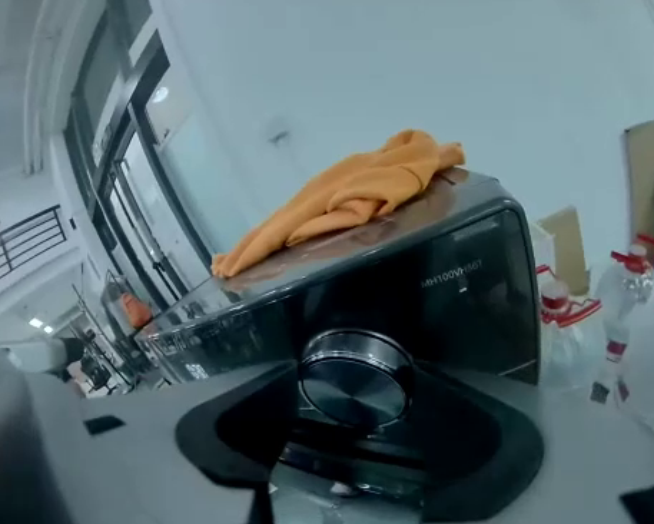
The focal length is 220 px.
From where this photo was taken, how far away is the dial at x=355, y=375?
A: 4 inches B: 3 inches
A
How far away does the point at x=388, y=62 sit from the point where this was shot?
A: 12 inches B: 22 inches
B
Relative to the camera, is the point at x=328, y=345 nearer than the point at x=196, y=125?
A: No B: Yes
B
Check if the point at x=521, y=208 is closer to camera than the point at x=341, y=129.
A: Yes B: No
A
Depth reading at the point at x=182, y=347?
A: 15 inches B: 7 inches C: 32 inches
B
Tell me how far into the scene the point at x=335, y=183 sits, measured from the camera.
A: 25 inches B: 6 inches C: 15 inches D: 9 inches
D
